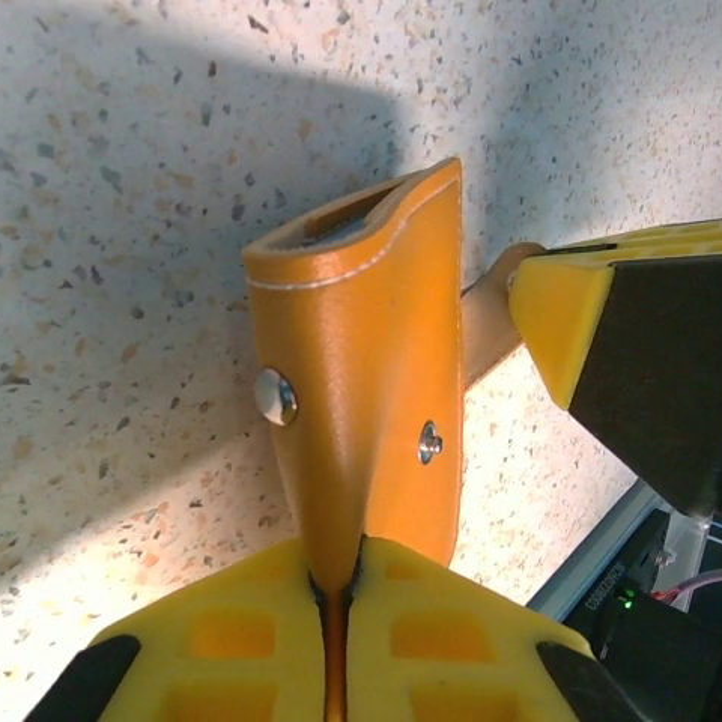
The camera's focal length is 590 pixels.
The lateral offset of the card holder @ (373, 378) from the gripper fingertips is 0.5cm to the right.
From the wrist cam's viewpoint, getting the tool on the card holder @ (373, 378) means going up.
